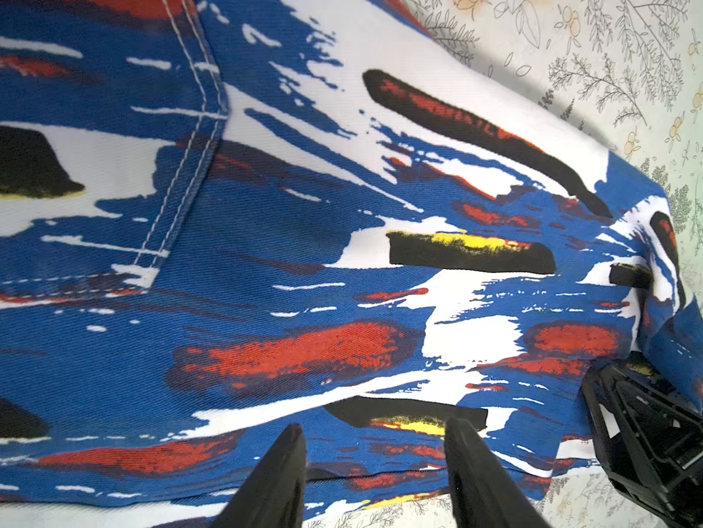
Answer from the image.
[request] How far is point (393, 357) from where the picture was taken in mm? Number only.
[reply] 184
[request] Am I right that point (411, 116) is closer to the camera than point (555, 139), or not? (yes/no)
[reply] yes
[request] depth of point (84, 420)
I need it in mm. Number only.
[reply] 139
